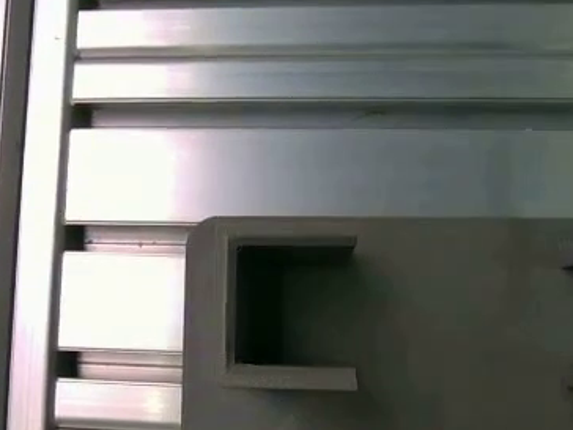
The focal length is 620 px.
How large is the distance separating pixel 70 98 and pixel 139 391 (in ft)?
0.316

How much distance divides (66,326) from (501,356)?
0.129 metres

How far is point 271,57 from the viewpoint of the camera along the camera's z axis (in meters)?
0.202

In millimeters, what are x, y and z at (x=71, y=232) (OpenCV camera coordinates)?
(-68, 5, 194)

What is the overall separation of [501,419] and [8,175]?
6.56 inches

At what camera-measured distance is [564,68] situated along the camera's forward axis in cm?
19.9

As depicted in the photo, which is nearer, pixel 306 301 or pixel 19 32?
pixel 306 301

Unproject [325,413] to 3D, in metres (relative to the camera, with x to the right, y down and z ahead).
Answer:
(0.011, 0.056, 0.174)

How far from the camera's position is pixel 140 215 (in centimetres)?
19.2

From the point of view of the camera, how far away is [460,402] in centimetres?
17.4

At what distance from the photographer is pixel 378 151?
0.637 feet

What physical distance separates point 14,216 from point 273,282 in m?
0.086

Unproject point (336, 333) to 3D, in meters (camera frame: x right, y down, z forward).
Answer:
(0.014, 0.034, 0.178)

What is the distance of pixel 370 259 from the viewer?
0.182m

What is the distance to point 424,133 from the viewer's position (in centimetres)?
19.5

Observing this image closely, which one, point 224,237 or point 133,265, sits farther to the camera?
point 133,265

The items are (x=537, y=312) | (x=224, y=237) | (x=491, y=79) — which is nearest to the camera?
(x=224, y=237)

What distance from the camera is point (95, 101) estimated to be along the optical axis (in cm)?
20.0

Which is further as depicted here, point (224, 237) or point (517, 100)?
point (517, 100)

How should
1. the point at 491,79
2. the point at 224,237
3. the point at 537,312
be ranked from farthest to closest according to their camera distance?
the point at 491,79 > the point at 537,312 > the point at 224,237

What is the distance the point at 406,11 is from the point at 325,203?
0.066m

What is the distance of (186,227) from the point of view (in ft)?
0.633

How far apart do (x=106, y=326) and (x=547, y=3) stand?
0.167 meters
